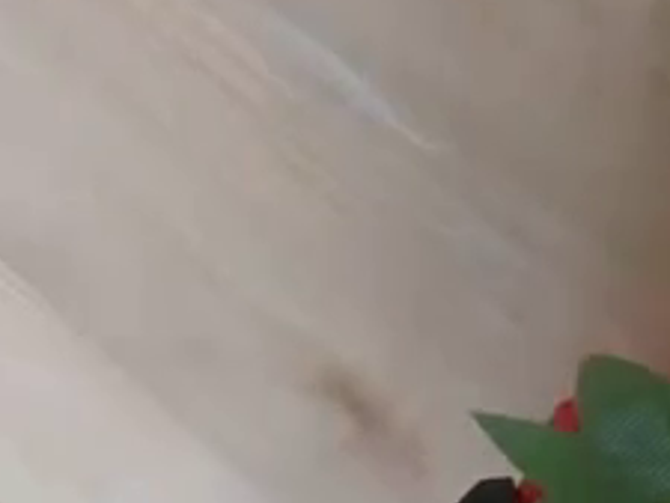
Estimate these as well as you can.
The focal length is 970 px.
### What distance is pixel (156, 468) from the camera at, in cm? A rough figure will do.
16 centimeters

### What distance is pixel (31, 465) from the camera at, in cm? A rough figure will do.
18 centimeters

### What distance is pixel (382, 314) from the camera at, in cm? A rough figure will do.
13 centimeters

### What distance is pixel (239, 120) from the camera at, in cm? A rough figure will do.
13 centimeters

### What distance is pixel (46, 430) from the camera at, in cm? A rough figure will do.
17 centimeters

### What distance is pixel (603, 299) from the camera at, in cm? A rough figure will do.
11 centimeters

